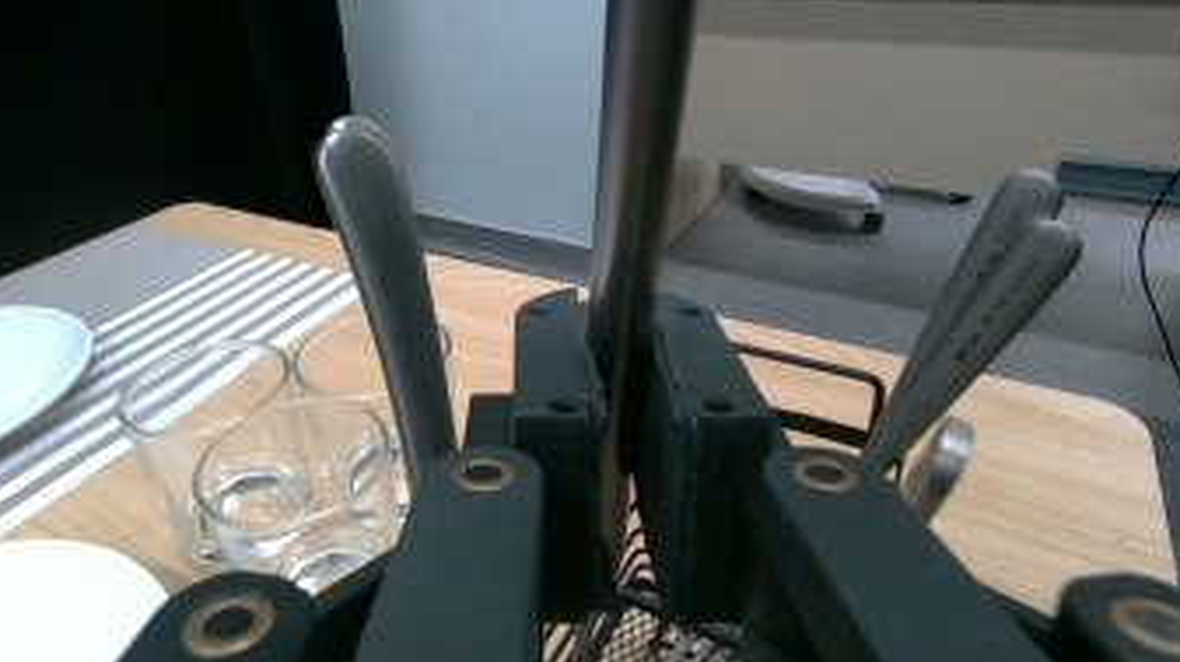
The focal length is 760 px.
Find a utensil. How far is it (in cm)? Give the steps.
Location: (358, 176)
Endpoints: (364, 306), (428, 287)
Apparent size = sqrt((428 - 364)^2 + (306 - 287)^2) = 67 px
Physical size ≈ 1.3 cm
Depth = focal length * physical size / apparent size = 760 * 1.3 / 67 = 14.7 cm
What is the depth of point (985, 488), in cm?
36.8
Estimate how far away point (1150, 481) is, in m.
0.36
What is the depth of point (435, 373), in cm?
15.4
